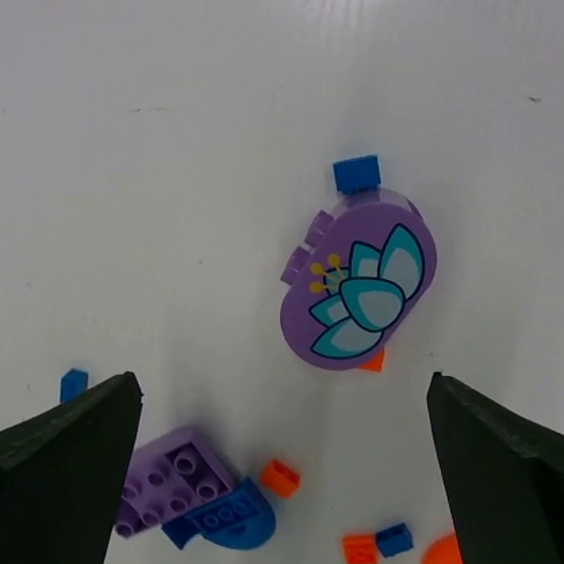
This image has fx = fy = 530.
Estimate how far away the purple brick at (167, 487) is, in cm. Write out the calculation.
True span ≈ 3.5 cm
Edge pixels: (146, 444), (181, 515)
Span in the image = √((181 − 146)² + (515 − 444)²) = 79 px
Distance from the camera = focal length × true span / span in the image = 530 × 3.5 / 79 = 23.5 cm
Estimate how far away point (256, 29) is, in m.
0.177
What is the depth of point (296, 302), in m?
0.181
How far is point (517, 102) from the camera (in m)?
0.178
